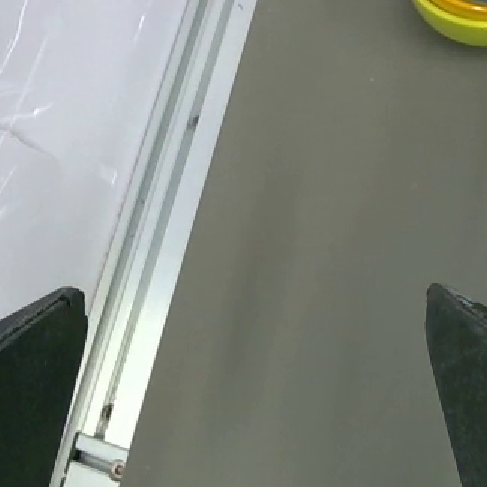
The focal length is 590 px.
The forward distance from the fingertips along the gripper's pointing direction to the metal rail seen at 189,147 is 0.243 metres.
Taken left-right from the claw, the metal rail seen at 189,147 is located 0.048 metres to the left.
